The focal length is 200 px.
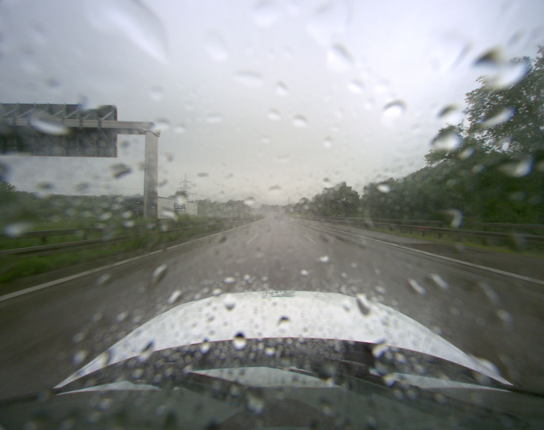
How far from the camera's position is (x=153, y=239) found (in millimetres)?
10369

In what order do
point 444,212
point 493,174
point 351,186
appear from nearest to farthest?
point 493,174 → point 351,186 → point 444,212

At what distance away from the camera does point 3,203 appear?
3551 cm

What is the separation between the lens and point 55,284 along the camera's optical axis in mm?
4821

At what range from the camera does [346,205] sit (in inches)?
2054

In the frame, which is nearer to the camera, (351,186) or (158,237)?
(158,237)

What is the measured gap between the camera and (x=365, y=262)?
257 inches

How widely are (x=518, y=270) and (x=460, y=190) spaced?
22749 millimetres

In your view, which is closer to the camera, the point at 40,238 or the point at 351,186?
the point at 40,238

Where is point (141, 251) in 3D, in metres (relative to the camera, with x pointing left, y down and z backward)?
(6.23, 1.71, -9.43)

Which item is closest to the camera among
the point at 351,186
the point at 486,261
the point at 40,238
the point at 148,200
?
the point at 40,238

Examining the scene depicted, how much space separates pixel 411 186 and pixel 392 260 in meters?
62.3

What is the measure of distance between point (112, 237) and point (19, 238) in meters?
2.91

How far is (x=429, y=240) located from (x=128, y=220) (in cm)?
1669

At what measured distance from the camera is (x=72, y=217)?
860 centimetres

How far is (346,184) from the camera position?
53.4 meters

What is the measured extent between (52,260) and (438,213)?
9020 centimetres

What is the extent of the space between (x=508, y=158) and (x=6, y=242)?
118ft

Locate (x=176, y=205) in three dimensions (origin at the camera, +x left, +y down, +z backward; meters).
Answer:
(14.78, -1.17, -30.36)

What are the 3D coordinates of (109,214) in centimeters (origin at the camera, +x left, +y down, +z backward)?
(814, 3, -997)

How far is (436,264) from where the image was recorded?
6237 mm

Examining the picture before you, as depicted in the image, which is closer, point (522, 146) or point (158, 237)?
point (158, 237)

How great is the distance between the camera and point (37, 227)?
6.75 meters
